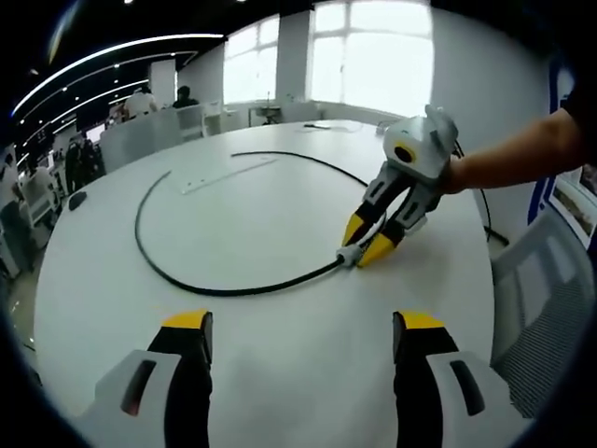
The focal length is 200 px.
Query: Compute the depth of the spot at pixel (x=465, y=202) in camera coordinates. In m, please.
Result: 0.426 m
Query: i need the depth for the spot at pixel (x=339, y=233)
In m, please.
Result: 0.280 m
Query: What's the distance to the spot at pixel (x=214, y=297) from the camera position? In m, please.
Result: 0.183 m
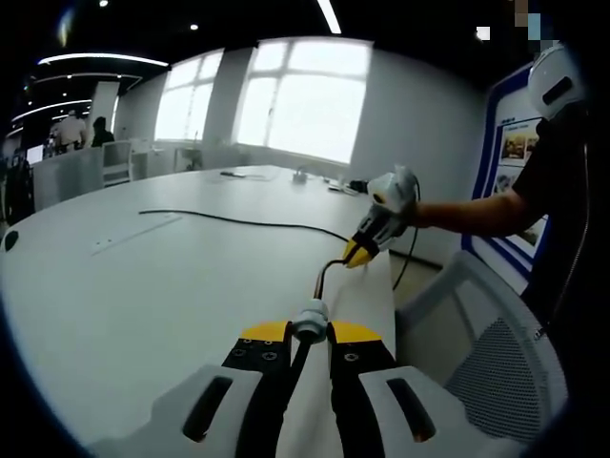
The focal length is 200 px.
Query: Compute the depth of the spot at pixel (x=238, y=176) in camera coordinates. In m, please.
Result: 1.179 m
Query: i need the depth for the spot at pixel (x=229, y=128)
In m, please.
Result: 2.626 m
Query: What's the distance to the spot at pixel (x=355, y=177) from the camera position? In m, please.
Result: 2.387 m
